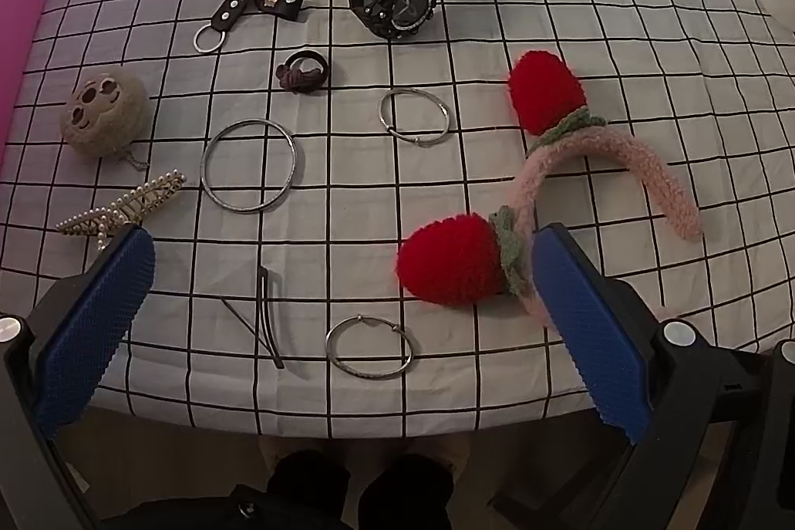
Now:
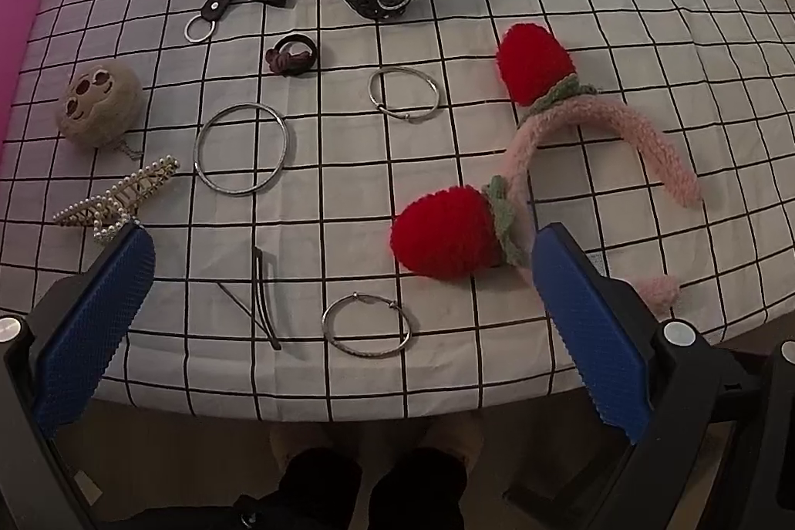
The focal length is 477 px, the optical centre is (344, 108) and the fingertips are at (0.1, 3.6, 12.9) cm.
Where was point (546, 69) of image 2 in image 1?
[557, 100]
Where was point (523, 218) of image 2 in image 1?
[528, 249]
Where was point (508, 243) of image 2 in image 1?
[513, 274]
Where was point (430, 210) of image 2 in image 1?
[437, 237]
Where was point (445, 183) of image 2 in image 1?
[452, 211]
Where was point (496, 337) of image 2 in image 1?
[495, 362]
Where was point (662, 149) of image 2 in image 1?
[667, 183]
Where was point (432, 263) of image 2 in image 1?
[436, 289]
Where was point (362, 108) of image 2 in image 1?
[372, 129]
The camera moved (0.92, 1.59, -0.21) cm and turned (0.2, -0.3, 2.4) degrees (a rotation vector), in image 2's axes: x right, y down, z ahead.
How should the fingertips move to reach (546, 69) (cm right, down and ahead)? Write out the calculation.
Match in image 1: (557, 100)
Lens distortion: small
Corrected for the turn = (557, 100) rotated by (-0.2, 0.3, -2.4) degrees = (559, 93)
Shift in y = 93 − 69 = 24 px
Pixels from centre = 93 − 108 = -15 px
Depth = (focal length × move down − pixels from centre × move ahead) ÷ shift = (477 × 1.59 − (-15) × (-0.21)) ÷ 24 = (758.43 − 3.15) ÷ 24 = 755.28 ÷ 24 = 31.5 cm
Right of the camera ≈ 14.3 cm
Down from the camera ≈ -2.8 cm
Offset = (right, down, depth) − fingertips = (14.3, -2.8, 31.5) − (0.1, 3.6, 12.9) = (14.2, -6.4, 18.6) cm
Would the fingertips close on that exact spot? no
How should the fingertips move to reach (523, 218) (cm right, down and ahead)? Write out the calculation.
Match in image 1: (528, 249)
Lens distortion: too large to triangulate
Estimated depth ≈ 26.2 cm
Right of the camera ≈ 10.6 cm
Down from the camera ≈ 6.5 cm
Offset = (right, down, depth) − fingertips = (10.6, 6.5, 26.2) − (0.1, 3.6, 12.9) = (10.5, 2.9, 13.3) cm
Would the fingertips close on that exact spot? no
